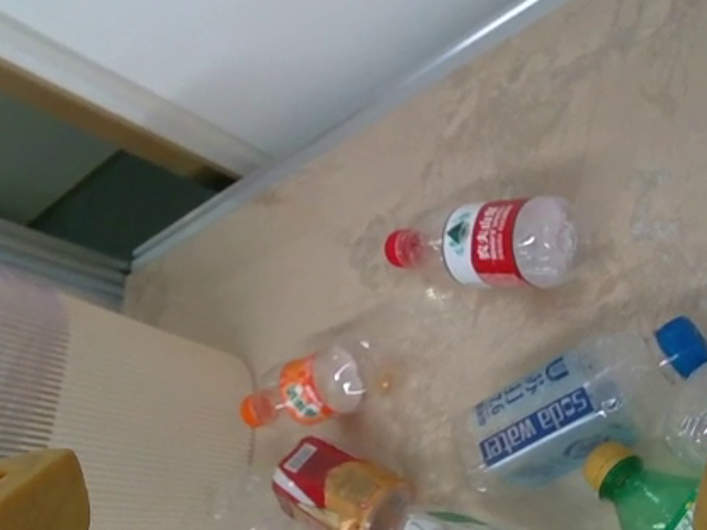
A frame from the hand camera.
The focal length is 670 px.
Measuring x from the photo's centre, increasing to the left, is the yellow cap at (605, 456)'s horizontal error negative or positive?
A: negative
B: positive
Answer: A
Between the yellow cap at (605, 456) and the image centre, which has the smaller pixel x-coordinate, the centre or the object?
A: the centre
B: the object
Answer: A
